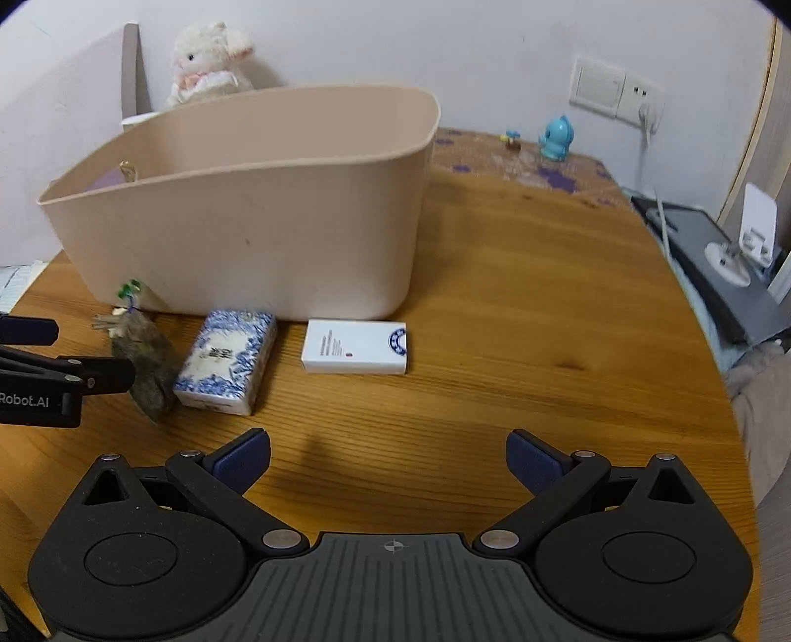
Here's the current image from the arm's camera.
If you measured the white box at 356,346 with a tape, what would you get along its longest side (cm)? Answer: about 5.8 cm
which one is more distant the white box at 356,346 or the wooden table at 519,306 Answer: the wooden table
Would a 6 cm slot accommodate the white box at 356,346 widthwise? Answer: yes
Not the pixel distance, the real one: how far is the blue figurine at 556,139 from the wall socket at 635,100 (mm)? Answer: about 184 mm
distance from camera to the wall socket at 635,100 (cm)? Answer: about 39.9 cm
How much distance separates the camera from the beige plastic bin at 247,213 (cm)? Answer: about 15.4 cm
